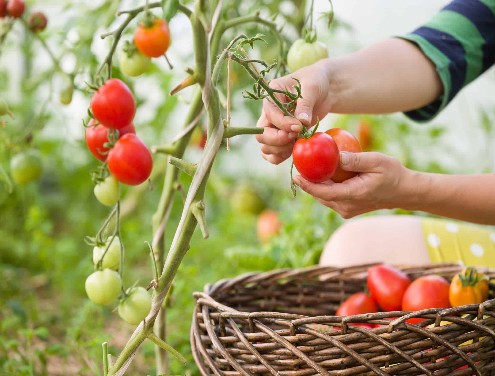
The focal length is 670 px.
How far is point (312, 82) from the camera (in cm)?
81.8
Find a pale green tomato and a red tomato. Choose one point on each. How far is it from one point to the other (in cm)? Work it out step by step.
Pale green tomato: pixel (305, 54), depth ≈ 83.0 cm
Red tomato: pixel (344, 146), depth ≈ 78.7 cm
Difference in the image plane ≈ 12.5 cm
Depth difference = 83.0 - 78.7 = 4.3 cm
Straight-line distance = √(difference in the image plane² + depth difference²) = √(12.5² + 4.3²) = 13.2 cm
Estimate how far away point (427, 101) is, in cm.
107.3
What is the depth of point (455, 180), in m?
0.854
